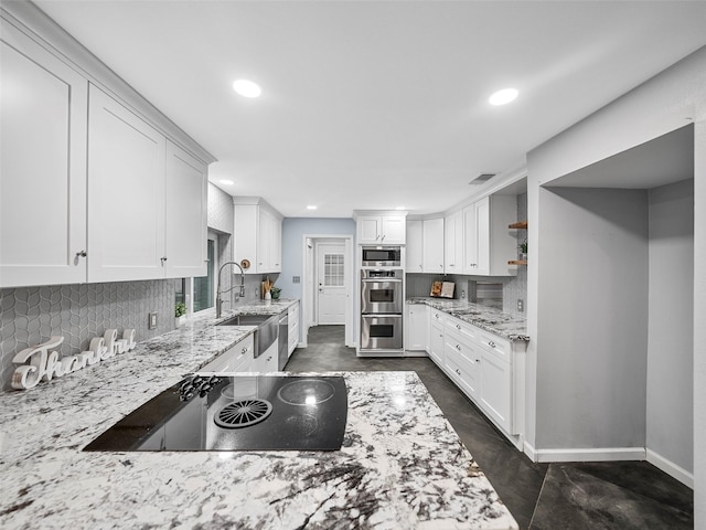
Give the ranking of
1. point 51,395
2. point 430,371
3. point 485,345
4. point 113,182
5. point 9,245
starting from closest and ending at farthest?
point 9,245
point 51,395
point 113,182
point 485,345
point 430,371

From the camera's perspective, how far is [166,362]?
169cm

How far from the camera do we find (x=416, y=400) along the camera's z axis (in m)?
1.21

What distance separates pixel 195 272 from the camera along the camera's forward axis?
2.27m

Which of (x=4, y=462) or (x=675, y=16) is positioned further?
(x=675, y=16)

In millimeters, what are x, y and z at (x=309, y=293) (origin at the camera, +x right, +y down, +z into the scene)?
(-943, 609, 6371)

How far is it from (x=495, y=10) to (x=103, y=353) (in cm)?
249

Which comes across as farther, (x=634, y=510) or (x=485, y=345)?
(x=485, y=345)

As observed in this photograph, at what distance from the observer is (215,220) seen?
3.54m

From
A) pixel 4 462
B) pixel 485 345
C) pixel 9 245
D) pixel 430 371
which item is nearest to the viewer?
pixel 4 462

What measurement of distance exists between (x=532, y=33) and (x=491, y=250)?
2.60m

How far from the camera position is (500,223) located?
3498 millimetres

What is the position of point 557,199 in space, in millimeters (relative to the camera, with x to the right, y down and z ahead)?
(1571, -504, 2260)

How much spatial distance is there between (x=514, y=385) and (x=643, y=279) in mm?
1288

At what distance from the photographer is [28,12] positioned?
41.6 inches

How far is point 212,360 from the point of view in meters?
1.87

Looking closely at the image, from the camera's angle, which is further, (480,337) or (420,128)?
(480,337)

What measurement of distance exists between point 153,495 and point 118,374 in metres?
1.08

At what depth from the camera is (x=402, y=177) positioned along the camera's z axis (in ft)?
10.1

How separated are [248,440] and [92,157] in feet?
4.56

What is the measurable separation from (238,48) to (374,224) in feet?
12.1

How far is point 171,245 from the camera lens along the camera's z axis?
1.95 m

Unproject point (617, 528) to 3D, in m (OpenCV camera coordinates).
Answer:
(1.51, 1.51, 1.69)
